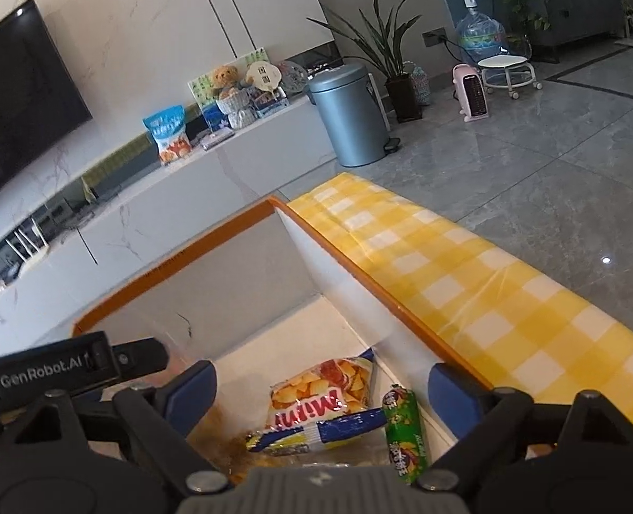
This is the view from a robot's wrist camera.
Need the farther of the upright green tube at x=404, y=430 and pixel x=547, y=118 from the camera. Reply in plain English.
It would be pixel x=547, y=118.
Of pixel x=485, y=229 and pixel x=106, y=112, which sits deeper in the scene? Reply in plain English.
Pixel x=106, y=112 is the farther one.
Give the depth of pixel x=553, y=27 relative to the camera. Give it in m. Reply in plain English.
Close to 1.76 m.
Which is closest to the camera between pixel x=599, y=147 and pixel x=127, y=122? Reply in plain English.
Pretty sure it's pixel x=599, y=147.
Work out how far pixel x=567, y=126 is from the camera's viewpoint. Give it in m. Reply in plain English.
Roughly 1.25 m from the viewpoint.
